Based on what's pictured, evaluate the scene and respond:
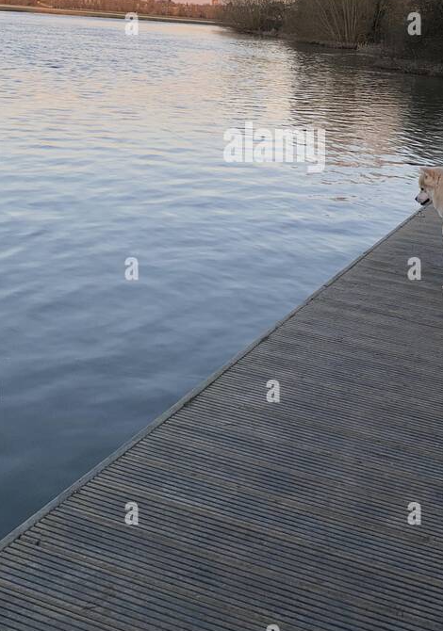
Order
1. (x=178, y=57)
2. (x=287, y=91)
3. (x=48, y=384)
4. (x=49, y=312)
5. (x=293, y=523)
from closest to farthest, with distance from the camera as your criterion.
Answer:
1. (x=293, y=523)
2. (x=48, y=384)
3. (x=49, y=312)
4. (x=287, y=91)
5. (x=178, y=57)

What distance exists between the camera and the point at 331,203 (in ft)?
44.5

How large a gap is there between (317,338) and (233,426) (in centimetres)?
158

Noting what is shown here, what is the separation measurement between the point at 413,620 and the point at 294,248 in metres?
7.80

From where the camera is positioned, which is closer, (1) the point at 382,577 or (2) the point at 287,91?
(1) the point at 382,577

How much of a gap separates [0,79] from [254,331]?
22.0 m

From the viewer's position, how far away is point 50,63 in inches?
1368

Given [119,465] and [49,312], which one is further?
[49,312]

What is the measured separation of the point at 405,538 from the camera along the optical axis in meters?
3.97

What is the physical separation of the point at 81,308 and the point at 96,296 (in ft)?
1.23

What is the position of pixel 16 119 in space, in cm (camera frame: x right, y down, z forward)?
(-483, -463, 1922)

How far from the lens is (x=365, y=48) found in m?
53.5

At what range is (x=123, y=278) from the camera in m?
9.30

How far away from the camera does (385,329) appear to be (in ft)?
21.4

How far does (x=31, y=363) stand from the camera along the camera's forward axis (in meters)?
7.28

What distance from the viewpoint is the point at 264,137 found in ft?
63.6

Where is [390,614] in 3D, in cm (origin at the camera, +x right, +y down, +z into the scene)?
(69, 119, 350)

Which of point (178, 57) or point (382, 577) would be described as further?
point (178, 57)

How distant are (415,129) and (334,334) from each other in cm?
1813

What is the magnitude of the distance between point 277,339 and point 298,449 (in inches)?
66.8

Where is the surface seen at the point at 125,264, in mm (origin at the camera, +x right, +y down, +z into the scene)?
(-1116, -617, 9736)

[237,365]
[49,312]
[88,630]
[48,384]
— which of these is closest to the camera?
[88,630]

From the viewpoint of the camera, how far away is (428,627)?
3.44 meters
